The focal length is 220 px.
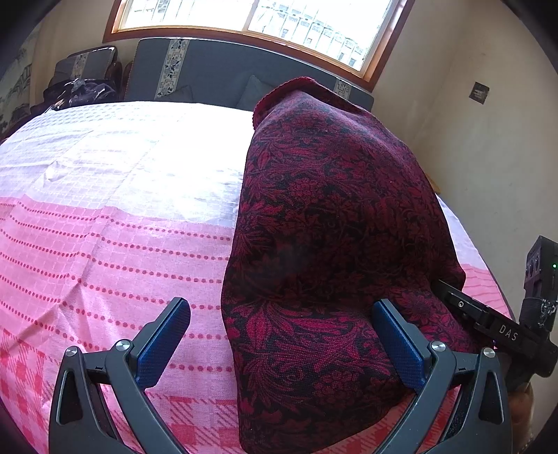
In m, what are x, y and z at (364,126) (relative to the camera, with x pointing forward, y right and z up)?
(0.183, 0.085, 0.109)

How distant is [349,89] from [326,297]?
4.602ft

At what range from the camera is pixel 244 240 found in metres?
0.117

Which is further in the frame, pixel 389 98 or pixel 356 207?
pixel 389 98

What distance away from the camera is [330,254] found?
4.58 inches

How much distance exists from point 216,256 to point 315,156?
105mm

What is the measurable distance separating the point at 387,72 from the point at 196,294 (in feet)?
5.991

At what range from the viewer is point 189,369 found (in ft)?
0.319

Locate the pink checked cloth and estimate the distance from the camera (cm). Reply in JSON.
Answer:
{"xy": [104, 244], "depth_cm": 12.9}

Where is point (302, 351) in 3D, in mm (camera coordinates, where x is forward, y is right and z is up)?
(82, 10, -49)

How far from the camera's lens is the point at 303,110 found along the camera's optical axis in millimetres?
160

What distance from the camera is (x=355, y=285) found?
0.118 metres

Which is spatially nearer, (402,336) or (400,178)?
(402,336)

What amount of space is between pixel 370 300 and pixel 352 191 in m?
0.067

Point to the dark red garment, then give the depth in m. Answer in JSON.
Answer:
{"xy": [334, 223], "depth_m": 0.117}

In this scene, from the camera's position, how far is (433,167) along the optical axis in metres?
1.391

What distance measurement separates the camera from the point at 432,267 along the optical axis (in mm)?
152

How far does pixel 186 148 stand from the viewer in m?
0.259
